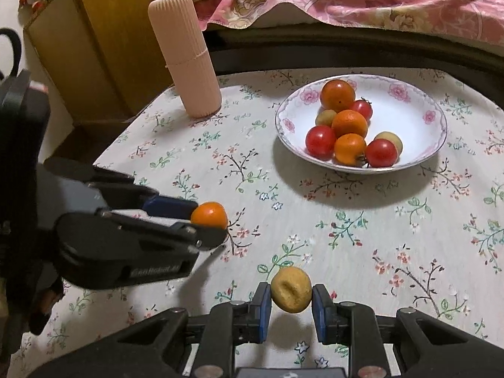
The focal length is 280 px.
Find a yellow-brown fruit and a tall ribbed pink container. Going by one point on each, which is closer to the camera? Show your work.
Yellow-brown fruit: pixel (291, 289), depth ≈ 13.9 cm
Tall ribbed pink container: pixel (186, 53), depth ≈ 28.2 cm
Comparison: 13.9 < 28.2
Closer: yellow-brown fruit
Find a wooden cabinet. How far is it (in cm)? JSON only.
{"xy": [97, 49], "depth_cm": 49.5}
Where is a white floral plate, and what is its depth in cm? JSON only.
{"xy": [410, 115], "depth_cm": 28.5}
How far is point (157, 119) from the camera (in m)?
0.375
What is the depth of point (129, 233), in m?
0.135
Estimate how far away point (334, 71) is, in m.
0.362
